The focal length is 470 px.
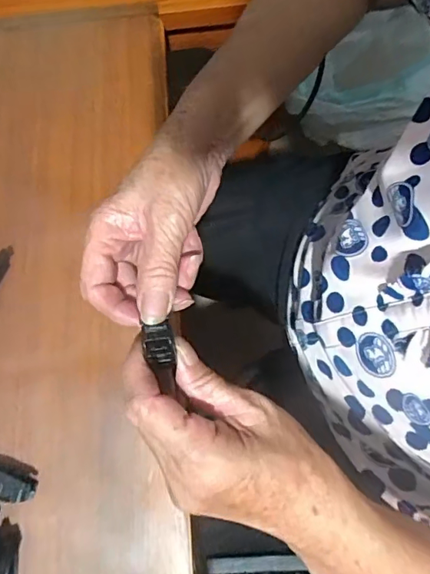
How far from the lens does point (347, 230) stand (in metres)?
0.36

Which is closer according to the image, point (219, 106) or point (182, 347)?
point (182, 347)

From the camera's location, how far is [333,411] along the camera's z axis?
0.44 metres

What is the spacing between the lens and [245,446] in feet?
0.79

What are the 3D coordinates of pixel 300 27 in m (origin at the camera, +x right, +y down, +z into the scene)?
(0.058, -0.181, 0.300)

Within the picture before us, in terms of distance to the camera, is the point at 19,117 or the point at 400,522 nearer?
the point at 400,522

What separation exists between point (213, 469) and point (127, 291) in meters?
0.11

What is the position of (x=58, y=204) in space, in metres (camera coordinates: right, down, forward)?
(-0.145, -0.080, 0.404)

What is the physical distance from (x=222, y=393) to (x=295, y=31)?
238 millimetres

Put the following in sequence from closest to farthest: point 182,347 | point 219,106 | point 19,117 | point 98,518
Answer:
1. point 182,347
2. point 219,106
3. point 98,518
4. point 19,117

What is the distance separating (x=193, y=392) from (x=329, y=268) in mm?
164

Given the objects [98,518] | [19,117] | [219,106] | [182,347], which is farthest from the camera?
[19,117]

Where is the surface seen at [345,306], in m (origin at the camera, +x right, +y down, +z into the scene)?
(0.093, 0.007, 0.363)

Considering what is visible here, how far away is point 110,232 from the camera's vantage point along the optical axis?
26.0 cm

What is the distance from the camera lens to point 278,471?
24.5 cm

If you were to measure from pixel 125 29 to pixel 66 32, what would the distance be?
64mm

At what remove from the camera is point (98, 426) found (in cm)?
36.3

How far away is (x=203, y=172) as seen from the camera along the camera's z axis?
0.889 ft

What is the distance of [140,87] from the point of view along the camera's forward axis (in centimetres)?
43.9

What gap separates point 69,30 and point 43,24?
0.111 feet

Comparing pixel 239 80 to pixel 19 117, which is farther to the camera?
pixel 19 117

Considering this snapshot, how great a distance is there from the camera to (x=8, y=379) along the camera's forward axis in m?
0.37

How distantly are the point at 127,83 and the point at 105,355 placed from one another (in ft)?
0.87
